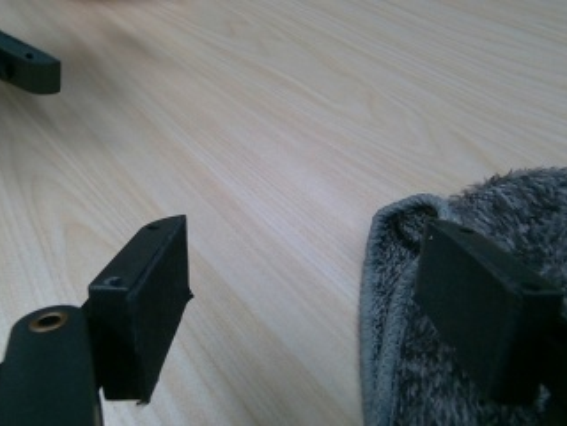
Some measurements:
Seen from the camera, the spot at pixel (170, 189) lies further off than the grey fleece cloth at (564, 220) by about 0.054 meters.
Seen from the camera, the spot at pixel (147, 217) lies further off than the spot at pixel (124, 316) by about 0.111 meters.
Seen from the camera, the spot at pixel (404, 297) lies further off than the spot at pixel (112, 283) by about 0.073 meters.
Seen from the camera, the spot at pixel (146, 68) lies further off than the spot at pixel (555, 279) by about 0.139 meters.
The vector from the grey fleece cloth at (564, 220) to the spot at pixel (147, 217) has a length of 0.162 meters.
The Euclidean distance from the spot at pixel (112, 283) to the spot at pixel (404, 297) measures 0.104 meters.
